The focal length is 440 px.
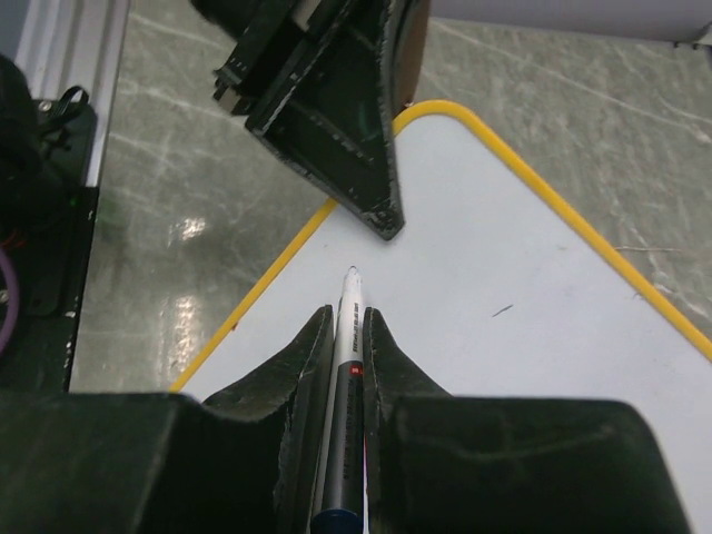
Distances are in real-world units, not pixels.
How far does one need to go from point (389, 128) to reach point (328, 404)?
136 mm

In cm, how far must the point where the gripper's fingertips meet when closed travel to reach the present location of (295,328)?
11.9

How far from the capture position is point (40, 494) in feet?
0.10

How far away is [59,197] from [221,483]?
0.40 metres

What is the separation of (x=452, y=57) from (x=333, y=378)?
0.48 meters

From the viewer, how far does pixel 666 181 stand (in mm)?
494

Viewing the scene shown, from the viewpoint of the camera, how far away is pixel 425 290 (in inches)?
9.22

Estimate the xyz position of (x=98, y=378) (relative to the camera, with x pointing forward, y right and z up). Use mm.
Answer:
(343, -210, -90)

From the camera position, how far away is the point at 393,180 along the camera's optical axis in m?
0.21

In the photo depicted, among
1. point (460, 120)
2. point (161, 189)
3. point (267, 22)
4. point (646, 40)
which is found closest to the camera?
point (267, 22)

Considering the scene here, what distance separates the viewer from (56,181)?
348 mm

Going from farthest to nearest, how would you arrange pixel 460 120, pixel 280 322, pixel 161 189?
pixel 161 189 → pixel 280 322 → pixel 460 120

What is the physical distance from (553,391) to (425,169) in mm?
133

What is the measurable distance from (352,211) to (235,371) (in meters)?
0.13

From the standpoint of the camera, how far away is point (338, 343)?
0.449 ft

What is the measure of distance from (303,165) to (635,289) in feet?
0.56

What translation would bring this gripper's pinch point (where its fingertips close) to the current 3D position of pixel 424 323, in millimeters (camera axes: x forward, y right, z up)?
(90, 38, -13)

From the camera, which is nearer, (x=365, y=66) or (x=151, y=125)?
(x=365, y=66)

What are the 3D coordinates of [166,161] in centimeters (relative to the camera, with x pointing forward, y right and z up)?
(40.6, -18.5, 9.6)

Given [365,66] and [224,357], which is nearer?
[365,66]

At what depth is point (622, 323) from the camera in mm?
212

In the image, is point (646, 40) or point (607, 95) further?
point (646, 40)

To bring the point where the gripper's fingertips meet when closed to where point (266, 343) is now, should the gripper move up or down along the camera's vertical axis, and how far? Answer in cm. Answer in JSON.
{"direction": "down", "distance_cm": 2.9}

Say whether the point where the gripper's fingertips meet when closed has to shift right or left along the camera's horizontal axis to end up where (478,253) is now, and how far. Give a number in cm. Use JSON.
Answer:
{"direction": "right", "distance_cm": 6.3}

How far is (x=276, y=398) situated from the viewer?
0.250 feet

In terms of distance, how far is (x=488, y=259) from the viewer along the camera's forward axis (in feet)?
0.73

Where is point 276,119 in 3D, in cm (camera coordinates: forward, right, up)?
(20.2, -4.1, 6.7)
